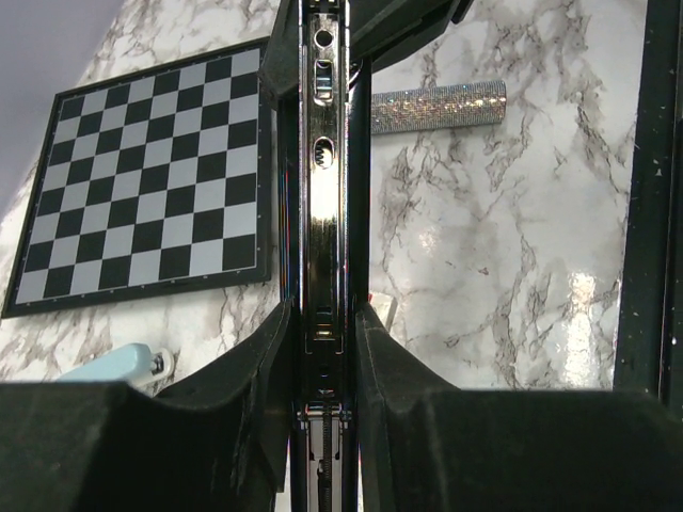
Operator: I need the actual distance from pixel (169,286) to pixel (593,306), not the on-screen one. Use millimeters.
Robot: 387 mm
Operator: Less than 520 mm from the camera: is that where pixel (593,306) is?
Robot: Yes
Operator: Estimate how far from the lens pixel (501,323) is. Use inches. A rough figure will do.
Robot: 14 in
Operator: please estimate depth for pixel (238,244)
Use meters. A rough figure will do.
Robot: 0.41 m
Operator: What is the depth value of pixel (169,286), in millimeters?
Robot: 416 mm
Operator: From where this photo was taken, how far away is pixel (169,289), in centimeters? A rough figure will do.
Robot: 41 cm
